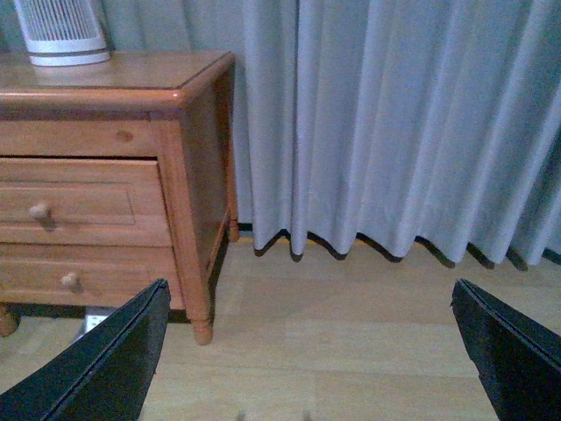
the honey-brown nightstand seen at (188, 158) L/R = left
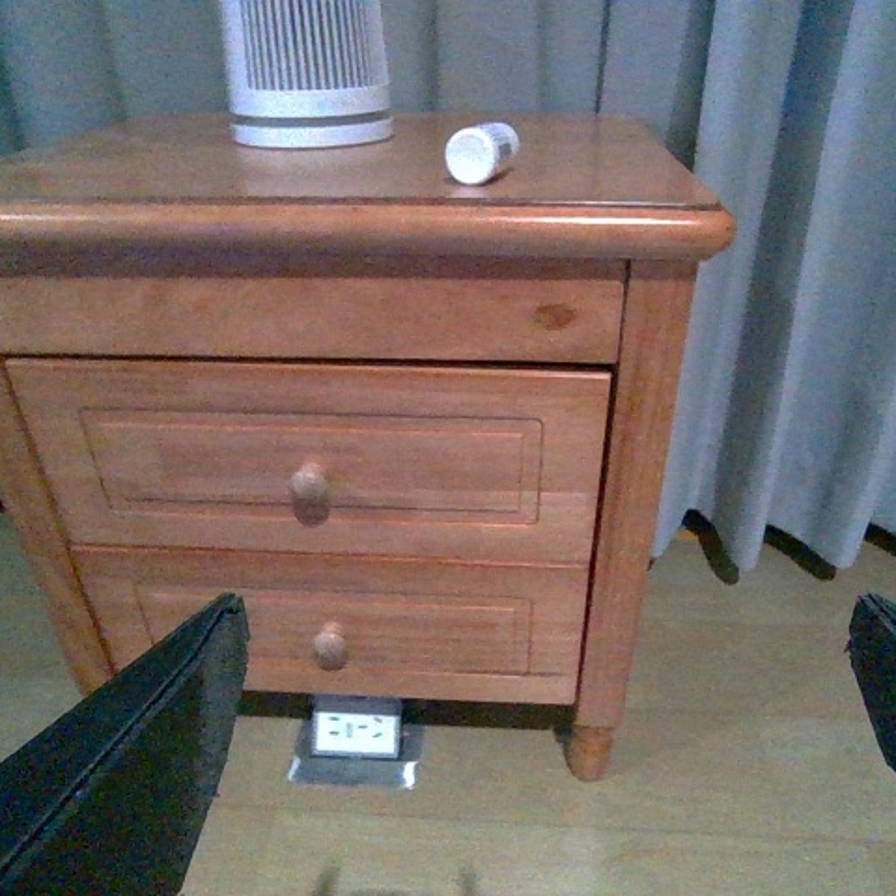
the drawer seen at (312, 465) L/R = left
